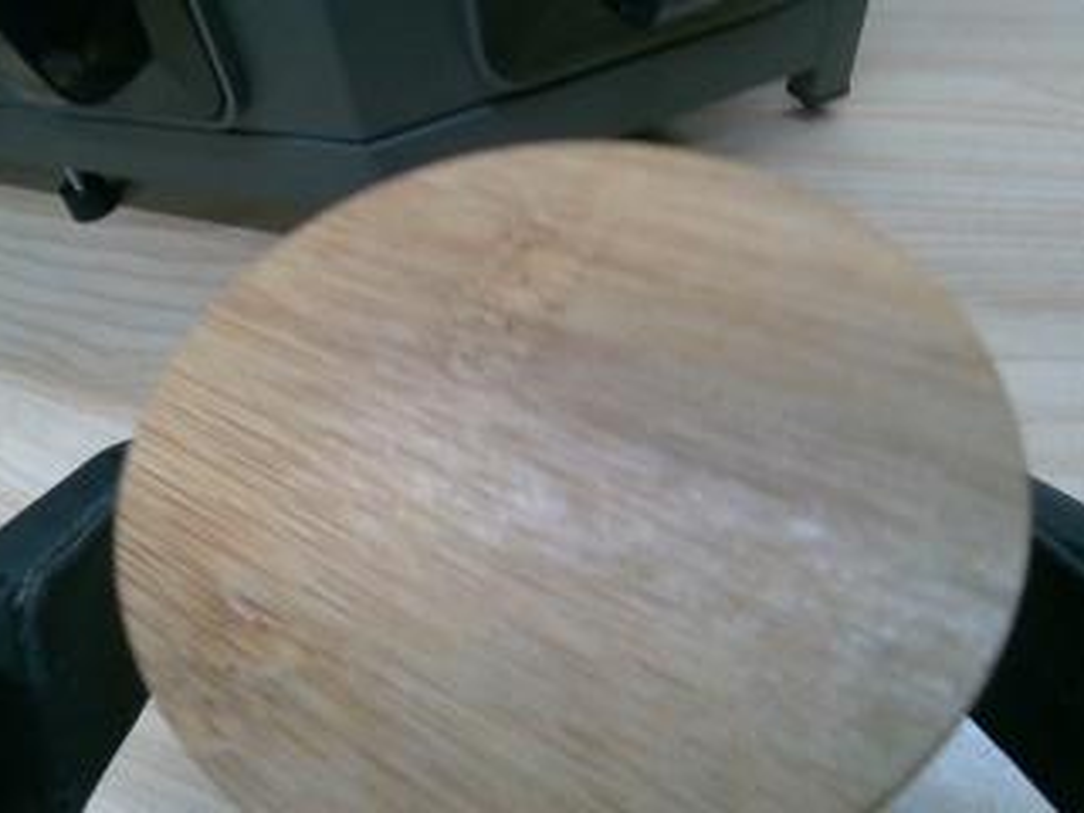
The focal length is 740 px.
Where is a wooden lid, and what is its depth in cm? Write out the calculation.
Location: (574, 519)
Edge pixels: (126, 479), (1023, 474)
Size in the image = sqrt((1023 - 126)^2 + (479 - 474)^2) = 897 px
Physical size ≈ 6.4 cm
Depth = focal length * physical size / size in the image = 740 * 6.4 / 897 = 5.3 cm
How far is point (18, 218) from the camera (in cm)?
25.7
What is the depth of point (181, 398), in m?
0.066
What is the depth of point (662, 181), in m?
0.071
